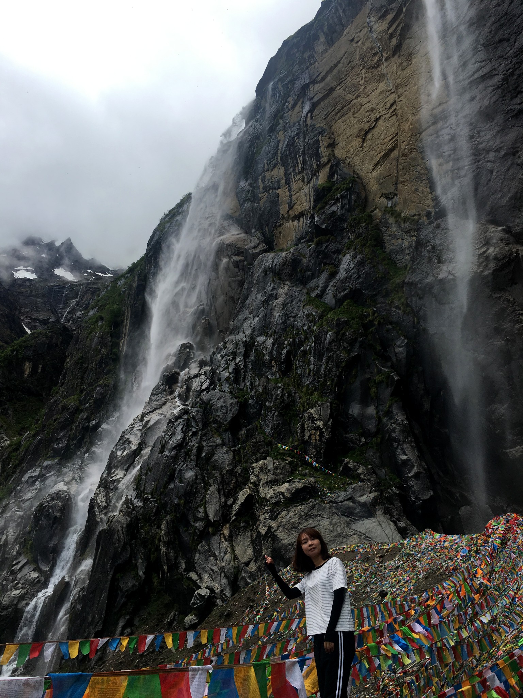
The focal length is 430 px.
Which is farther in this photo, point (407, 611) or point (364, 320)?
point (364, 320)

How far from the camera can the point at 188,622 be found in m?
14.0

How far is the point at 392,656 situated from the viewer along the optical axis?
4.57 metres

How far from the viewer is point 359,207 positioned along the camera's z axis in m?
23.3

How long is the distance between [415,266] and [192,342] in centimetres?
1777

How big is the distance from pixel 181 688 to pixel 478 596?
387 cm

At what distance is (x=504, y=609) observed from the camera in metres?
4.93

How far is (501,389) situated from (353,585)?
29.2 feet

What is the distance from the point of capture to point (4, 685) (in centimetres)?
414

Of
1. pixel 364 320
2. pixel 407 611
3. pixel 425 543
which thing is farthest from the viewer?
pixel 364 320

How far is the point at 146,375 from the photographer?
33.2 meters

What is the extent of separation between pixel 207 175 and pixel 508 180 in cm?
3170

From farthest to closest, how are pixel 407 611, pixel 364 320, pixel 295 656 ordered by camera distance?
1. pixel 364 320
2. pixel 407 611
3. pixel 295 656

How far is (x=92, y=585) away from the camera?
18312 millimetres

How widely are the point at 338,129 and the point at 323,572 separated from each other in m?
28.9

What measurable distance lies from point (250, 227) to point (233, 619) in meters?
28.3

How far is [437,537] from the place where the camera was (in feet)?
35.1

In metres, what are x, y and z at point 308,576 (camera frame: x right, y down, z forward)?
(0.40, 1.92, 3.60)

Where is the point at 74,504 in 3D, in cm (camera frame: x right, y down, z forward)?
(-1165, 968, 2652)

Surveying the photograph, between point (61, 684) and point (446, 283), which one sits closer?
point (61, 684)

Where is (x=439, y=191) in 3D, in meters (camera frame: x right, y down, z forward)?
(8.13, -7.23, 19.50)

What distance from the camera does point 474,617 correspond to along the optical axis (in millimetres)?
5145
